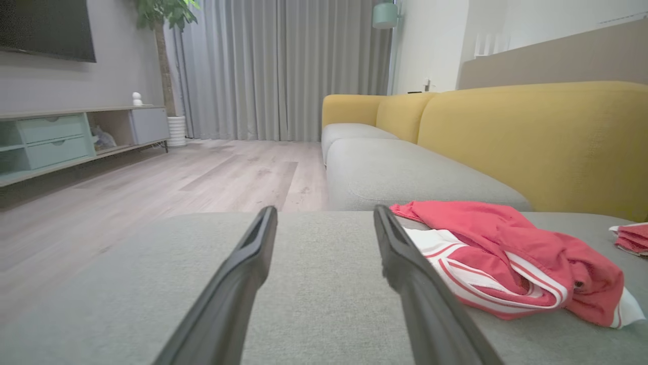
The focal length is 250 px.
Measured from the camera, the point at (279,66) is 3.41 m away.
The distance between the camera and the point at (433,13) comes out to 2.13 m.
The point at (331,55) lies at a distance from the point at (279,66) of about 0.74 m.
